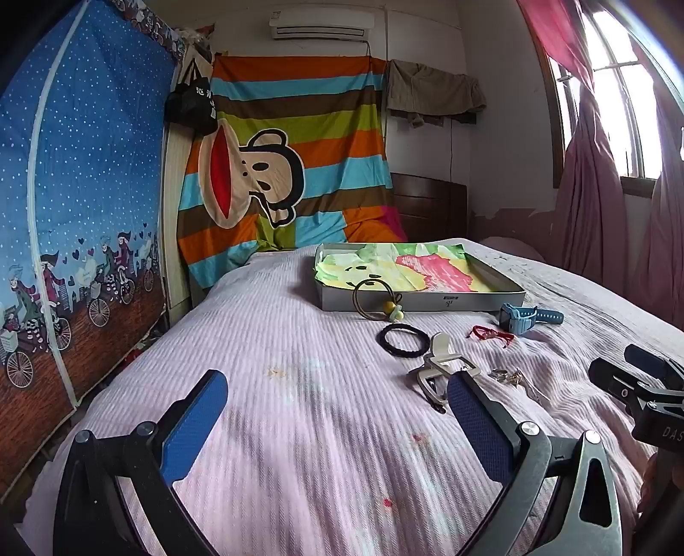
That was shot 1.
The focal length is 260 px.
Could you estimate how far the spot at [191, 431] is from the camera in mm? around 72 millimeters
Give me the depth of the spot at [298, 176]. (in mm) around 1498 millimeters
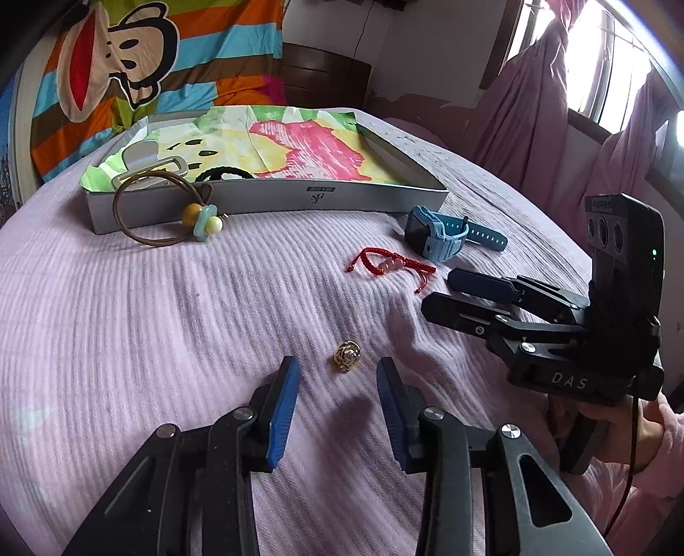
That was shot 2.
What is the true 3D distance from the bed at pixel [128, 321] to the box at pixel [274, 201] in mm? around 131 millimeters
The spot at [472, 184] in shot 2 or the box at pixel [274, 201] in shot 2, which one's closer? the box at pixel [274, 201] in shot 2
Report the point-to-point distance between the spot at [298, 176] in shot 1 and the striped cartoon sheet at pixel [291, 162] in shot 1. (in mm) around 113 millimeters
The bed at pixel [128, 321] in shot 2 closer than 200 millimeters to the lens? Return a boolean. true
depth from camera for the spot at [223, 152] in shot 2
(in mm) around 250 millimeters
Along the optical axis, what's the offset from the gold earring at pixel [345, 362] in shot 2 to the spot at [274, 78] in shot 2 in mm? around 883 millimeters
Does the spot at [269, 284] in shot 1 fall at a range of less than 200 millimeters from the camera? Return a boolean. false
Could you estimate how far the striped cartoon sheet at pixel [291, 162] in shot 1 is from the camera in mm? around 1486 millimeters
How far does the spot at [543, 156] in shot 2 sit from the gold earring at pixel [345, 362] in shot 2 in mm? around 1068 millimeters
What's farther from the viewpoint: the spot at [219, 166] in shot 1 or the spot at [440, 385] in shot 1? the spot at [219, 166] in shot 1
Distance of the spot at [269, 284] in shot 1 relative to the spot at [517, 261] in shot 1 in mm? around 604 millimeters
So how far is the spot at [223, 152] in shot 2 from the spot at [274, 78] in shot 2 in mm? around 1272 millimeters
